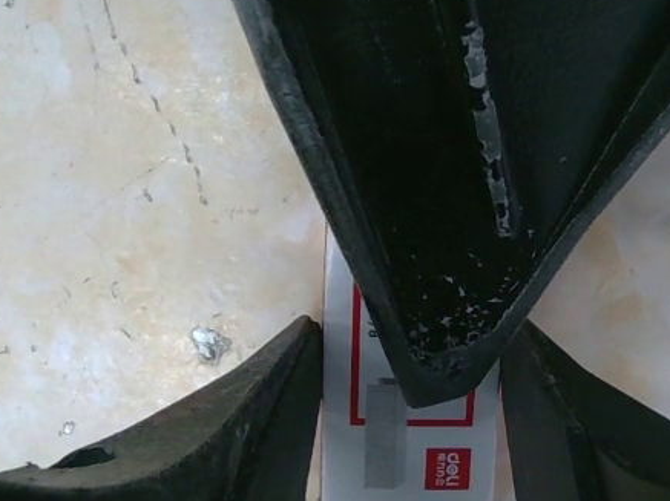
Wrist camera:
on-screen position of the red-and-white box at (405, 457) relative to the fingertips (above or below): below
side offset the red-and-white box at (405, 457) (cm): 0.2 left
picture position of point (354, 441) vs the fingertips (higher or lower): lower
